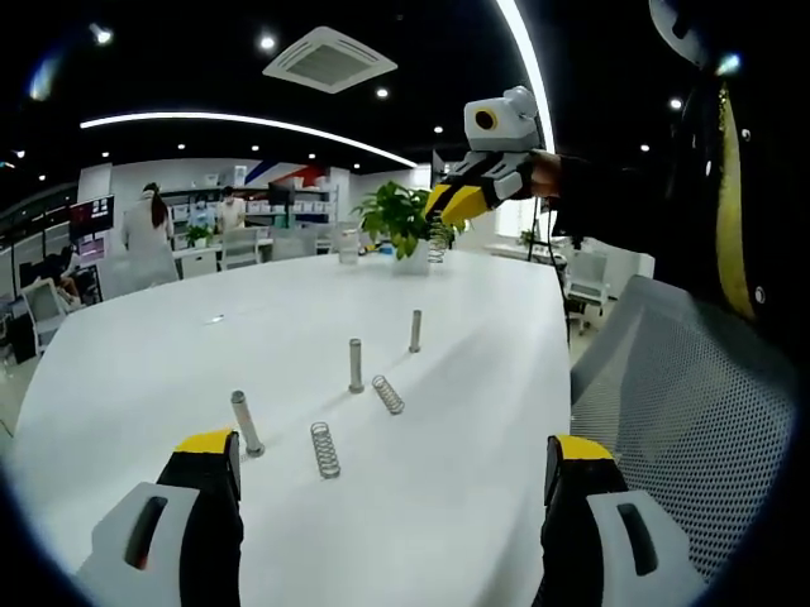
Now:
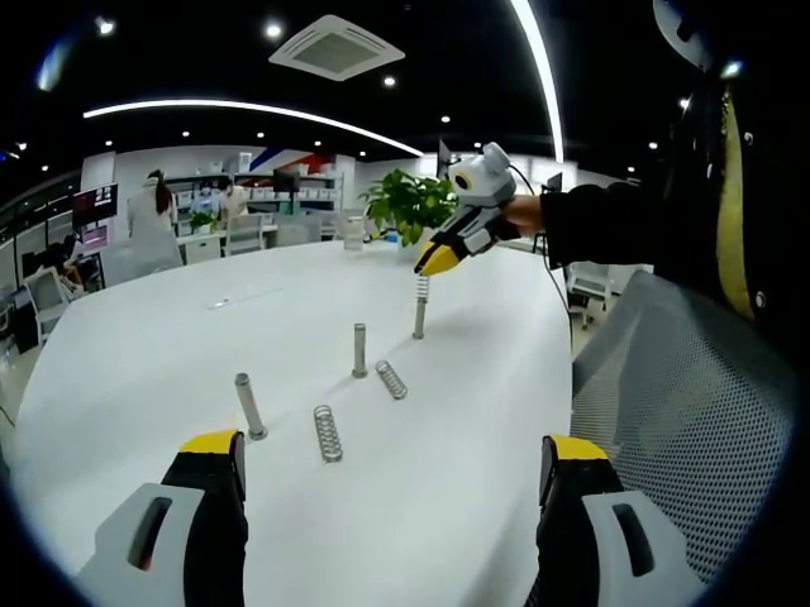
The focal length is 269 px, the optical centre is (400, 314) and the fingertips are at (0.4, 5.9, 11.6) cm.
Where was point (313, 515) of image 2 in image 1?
[311, 529]
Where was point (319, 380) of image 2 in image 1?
[316, 396]
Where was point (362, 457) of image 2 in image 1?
[360, 472]
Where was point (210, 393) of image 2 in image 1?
[206, 407]
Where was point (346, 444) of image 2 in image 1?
[344, 461]
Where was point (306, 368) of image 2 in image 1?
[303, 384]
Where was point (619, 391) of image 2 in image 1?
[620, 395]
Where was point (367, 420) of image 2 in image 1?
[364, 436]
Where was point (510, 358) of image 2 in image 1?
[508, 368]
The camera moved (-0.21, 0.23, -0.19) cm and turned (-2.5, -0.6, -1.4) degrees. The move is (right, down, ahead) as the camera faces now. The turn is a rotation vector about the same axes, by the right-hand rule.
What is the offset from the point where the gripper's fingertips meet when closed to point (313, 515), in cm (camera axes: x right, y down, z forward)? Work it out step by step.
Match in image 1: (311, 529)
Lens distortion: too large to triangulate
Depth by eye ≈ 12.7 cm
Right of the camera ≈ -5.5 cm
Down from the camera ≈ 12.6 cm
From the fingertips = (right, down, depth) − fingertips = (-5.5, 12.6, 12.7) − (0.4, 5.9, 11.6) = (-5.9, 6.7, 1.1) cm
Would closing now pinch that exact spot? no
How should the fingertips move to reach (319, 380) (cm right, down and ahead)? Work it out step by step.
Match in image 1: (316, 396)
Lens distortion: small
Without the rotation = (316, 396) rotated by (2.5, 0.6, 1.4) degrees = (318, 381)
Shift in x = 318 − 319 = -1 px, too small to triangulate
Depth by eye ≈ 26.7 cm
Right of the camera ≈ -8.5 cm
Down from the camera ≈ 6.9 cm
From the fingertips = (right, down, depth) − fingertips = (-8.5, 6.9, 26.7) − (0.4, 5.9, 11.6) = (-8.9, 1.0, 15.1) cm
Would closing now pinch that exact spot? no
